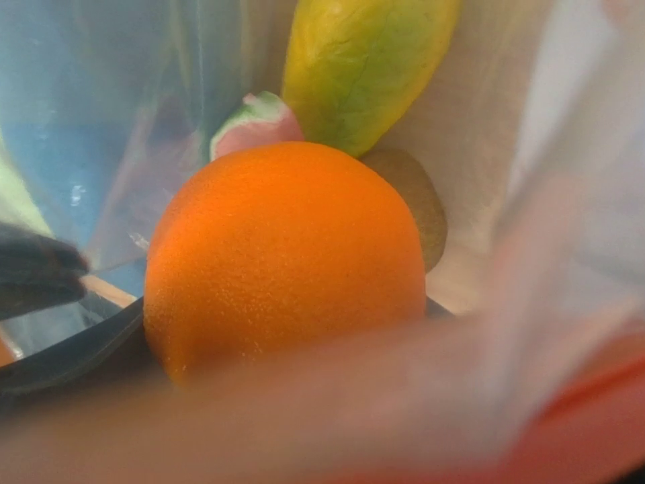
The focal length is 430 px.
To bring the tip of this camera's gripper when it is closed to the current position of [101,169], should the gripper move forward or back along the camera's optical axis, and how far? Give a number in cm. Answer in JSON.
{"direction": "forward", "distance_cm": 3.9}

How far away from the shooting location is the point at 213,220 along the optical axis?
0.09 m

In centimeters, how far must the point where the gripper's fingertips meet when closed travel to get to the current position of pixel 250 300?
6.6

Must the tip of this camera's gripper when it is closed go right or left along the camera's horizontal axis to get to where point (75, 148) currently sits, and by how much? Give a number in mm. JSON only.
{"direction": "left", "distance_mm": 93}

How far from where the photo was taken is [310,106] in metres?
0.19

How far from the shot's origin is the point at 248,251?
0.09 metres

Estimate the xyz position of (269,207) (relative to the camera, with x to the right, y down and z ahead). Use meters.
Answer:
(-0.011, -0.007, 0.087)

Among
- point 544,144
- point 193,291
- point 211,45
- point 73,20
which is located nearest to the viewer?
point 193,291

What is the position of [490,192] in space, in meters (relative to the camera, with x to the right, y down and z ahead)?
(0.084, -0.025, 0.226)

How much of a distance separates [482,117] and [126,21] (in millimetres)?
165

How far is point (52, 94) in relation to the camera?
163 mm

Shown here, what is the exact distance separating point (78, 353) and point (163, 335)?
1.7 cm

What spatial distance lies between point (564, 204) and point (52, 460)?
0.753 feet

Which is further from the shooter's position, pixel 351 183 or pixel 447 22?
pixel 447 22

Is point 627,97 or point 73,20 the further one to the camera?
point 627,97

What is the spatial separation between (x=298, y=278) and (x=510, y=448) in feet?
0.14

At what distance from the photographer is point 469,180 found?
228mm

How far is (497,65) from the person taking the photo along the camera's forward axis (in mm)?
206

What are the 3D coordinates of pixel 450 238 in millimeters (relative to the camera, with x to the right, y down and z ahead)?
(69, -2, 241)

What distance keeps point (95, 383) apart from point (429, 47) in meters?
0.16

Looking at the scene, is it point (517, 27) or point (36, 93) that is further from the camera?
point (517, 27)

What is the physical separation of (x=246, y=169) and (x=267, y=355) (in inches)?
1.54

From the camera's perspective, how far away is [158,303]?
87 millimetres

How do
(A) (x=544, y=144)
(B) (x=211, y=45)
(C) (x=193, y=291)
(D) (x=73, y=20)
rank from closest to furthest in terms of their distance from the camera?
(C) (x=193, y=291)
(D) (x=73, y=20)
(B) (x=211, y=45)
(A) (x=544, y=144)

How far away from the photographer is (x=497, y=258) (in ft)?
0.77

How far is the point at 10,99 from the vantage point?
162 millimetres

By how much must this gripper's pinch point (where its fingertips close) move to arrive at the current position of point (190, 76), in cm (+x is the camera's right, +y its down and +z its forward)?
(-4.5, -9.0, 3.8)
